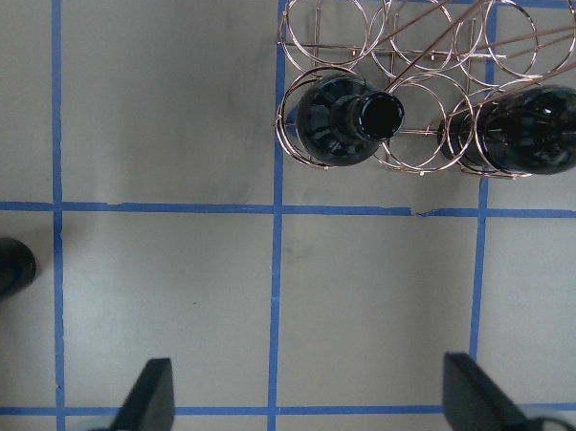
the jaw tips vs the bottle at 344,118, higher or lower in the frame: lower
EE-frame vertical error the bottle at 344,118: up by 10 centimetres
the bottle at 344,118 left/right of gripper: right
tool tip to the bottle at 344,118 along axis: 13 centimetres
